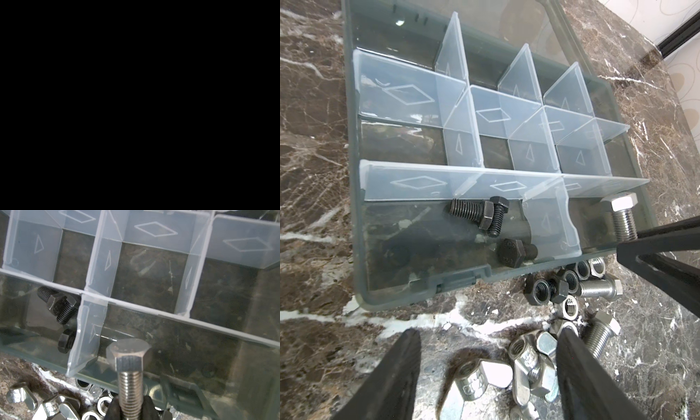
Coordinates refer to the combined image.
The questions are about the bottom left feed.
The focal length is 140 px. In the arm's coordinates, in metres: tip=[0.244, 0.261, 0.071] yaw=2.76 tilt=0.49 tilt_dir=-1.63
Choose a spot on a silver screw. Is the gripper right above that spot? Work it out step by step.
Silver screw: pixel (130, 395)
Where the gripper would land: (130, 404)
Gap right in the image ~ 0.003 m
Gap up in the image ~ 0.013 m
Image right, in the arm's axes = (cos(yaw), sin(yaw)) = (cos(2.76), sin(2.76)) = (-0.928, 0.372)
Image up, in the arm's axes = (-sin(yaw), cos(yaw)) = (-0.372, -0.928)
Move = gap right * image right + gap up * image up = 0.003 * (-0.928, 0.372) + 0.013 * (-0.372, -0.928) = (-0.008, -0.011) m
Goal = tip + move = (0.244, 0.261) + (-0.008, -0.011) = (0.236, 0.250) m
Length of the move = sqrt((-0.008)**2 + (-0.011)**2) = 0.014 m
Lined up (within 0.02 m)? 0.014 < 0.02, so yes
